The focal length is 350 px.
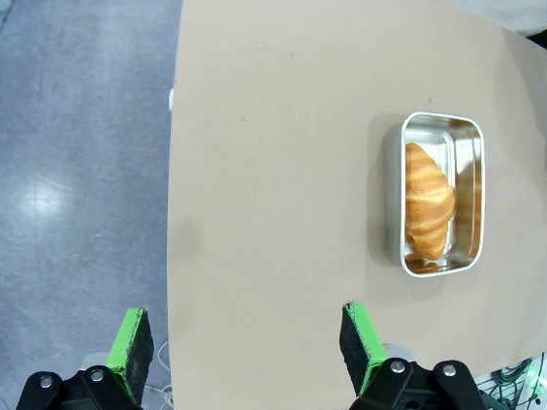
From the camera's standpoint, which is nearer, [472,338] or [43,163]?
[472,338]

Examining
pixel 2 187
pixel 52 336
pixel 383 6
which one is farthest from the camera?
pixel 52 336

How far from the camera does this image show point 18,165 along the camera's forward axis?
1.12 meters

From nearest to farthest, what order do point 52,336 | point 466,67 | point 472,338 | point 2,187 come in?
point 466,67 < point 472,338 < point 2,187 < point 52,336

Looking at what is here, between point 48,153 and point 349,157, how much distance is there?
3.976 ft

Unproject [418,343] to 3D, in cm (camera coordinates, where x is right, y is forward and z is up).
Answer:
(21.0, 44.9, -19.6)

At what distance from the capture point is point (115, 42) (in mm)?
1164

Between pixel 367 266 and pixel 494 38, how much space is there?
0.42m

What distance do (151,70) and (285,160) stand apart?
3.418 ft

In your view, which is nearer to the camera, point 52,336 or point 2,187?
point 2,187

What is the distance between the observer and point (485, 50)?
0.44 meters

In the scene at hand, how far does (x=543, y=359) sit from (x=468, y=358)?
54.0 cm

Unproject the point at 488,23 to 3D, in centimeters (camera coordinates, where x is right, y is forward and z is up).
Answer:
(34.4, 43.7, 29.2)

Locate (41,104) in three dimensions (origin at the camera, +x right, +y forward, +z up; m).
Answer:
(-0.897, 1.125, 0.405)

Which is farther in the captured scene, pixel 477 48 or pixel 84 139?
pixel 84 139

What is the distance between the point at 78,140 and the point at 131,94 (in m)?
0.27

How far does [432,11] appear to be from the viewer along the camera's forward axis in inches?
16.33

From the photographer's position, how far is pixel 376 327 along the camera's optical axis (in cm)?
43.0

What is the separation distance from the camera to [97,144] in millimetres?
1184

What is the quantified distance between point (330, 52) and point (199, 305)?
0.33 metres

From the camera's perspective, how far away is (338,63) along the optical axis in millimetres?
393

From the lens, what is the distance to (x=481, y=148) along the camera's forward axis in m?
0.39

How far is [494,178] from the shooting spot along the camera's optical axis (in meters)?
0.45
